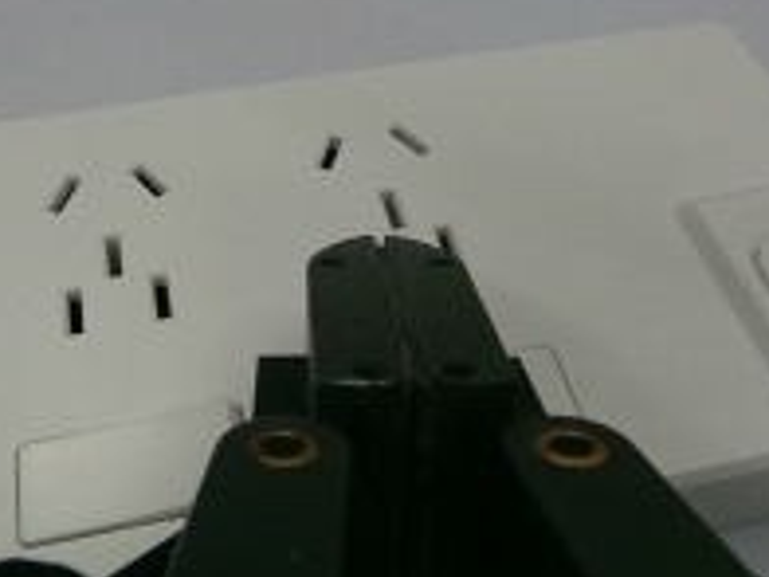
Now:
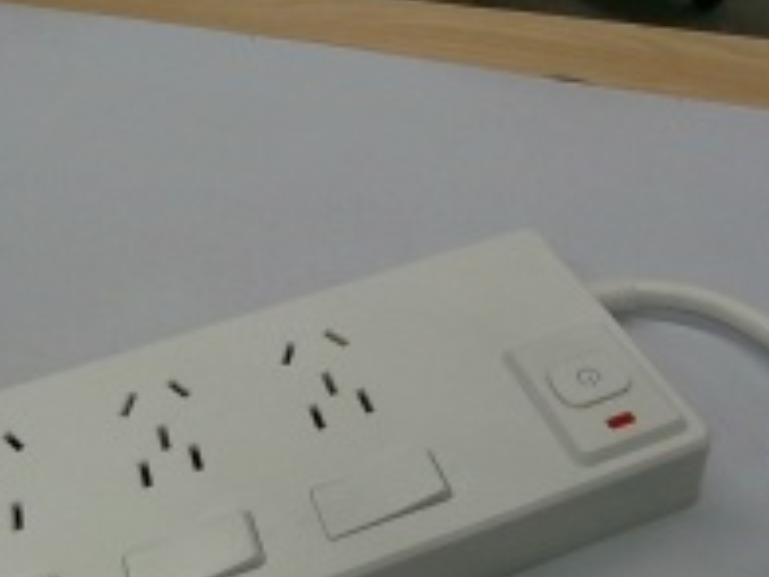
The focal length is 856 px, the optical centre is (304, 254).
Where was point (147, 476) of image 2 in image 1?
[77, 317]
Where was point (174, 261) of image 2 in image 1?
[168, 0]
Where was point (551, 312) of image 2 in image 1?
[755, 153]
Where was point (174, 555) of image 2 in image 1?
[104, 460]
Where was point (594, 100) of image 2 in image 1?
out of view
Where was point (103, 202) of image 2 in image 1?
out of view
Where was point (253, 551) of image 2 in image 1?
hidden
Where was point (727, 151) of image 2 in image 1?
out of view
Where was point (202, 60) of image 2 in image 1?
out of view
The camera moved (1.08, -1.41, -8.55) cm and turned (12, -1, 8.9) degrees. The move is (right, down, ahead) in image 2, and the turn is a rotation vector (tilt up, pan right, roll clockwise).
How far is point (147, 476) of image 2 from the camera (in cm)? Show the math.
Match in image 1: (77, 317)
Lens distortion: small
Without the rotation = (77, 317) rotated by (-12, 1, -8.9) degrees = (111, 537)
Disparity in y = 537 − 476 = 61 px
Pixels from centre = 537 − 254 = 283 px
Depth = (focal length × move down − pixels from centre × move ahead) ÷ disparity = (856 × (-1.41) − 283 × (-8.55)) ÷ 61 = (-1206.96 − (-2419.65)) ÷ 61 = 1212.69 ÷ 61 = 19.9 cm
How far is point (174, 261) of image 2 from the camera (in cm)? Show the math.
Match in image 1: (168, 0)
Lens distortion: small
Without the rotation = (168, 0) rotated by (-12, 1, -8.9) degrees = (165, 208)
Disparity in y = 208 − 261 = -53 px
Pixels from centre = 208 − 254 = -46 px
Depth = (focal length × move down − pixels from centre × move ahead) ÷ disparity = (856 × (-1.41) − (-46) × (-8.55)) ÷ (-53) = (-1206.96 − 393.3) ÷ (-53) = -1600.26 ÷ (-53) = 30.2 cm
